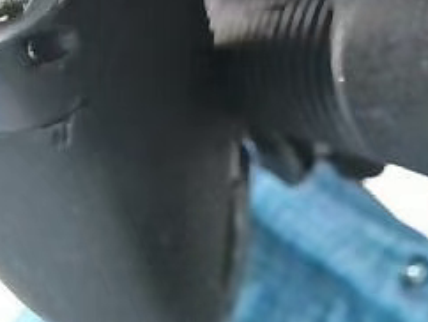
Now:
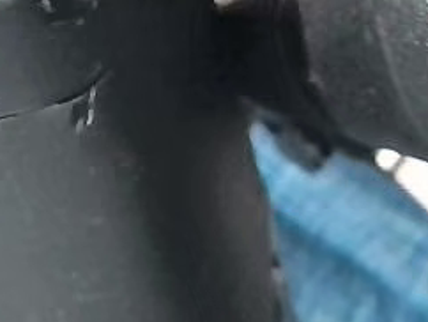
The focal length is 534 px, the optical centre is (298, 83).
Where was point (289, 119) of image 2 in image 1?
on the gripper
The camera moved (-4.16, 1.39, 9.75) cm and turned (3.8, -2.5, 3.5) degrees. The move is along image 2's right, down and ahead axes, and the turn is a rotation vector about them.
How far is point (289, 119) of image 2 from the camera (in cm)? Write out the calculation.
In image 1: it moves with the camera, so can't triangulate
Estimated depth ≈ 8.0 cm
